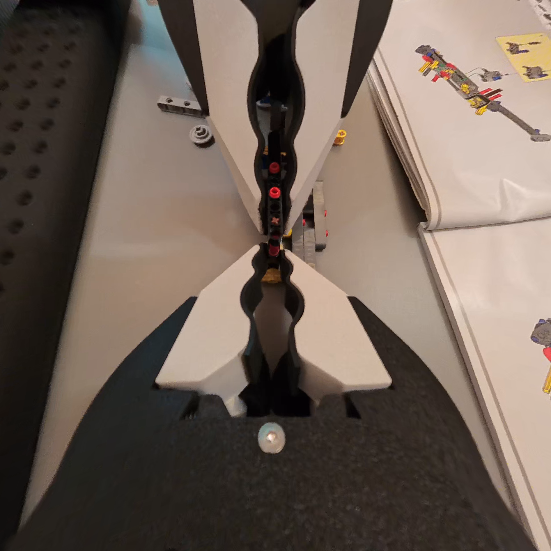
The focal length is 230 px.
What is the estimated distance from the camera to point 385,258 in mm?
164

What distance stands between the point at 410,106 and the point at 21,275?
1.000 ft

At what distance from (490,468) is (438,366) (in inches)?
2.16

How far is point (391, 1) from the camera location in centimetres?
9.3

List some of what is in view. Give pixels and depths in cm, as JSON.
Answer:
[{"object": "table", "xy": [154, 238], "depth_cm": 17.3}, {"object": "open instruction booklet", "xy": [480, 153], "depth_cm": 17.5}, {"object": "black perforated mat", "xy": [30, 148], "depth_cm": 17.2}]

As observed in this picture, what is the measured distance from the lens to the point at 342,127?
0.653ft

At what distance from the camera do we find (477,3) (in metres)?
0.237

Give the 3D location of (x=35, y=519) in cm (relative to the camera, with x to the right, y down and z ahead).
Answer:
(-4.4, 4.4, 4.2)

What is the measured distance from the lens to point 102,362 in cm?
14.9

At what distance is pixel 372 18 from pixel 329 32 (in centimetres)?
1.8

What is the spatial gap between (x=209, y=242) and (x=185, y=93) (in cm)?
15.1

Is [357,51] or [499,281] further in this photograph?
[499,281]

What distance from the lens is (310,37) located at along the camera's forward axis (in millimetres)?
97

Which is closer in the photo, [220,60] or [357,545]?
[357,545]

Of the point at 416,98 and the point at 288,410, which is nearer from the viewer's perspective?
the point at 288,410

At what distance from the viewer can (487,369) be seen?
0.139 meters

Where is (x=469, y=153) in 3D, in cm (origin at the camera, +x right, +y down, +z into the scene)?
(14.5, -9.1, 17.5)

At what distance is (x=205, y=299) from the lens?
0.309ft
